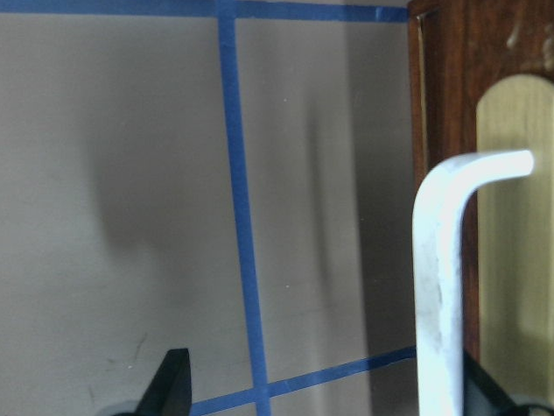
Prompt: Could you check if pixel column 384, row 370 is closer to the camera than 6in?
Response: No

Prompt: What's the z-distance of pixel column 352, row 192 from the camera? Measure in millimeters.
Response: 270mm

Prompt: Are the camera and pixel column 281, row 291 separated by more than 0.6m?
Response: No

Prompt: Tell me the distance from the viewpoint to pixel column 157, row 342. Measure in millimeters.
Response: 242mm

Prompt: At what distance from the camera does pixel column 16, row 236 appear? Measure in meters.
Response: 0.212m

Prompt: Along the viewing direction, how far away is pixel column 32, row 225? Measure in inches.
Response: 8.4in

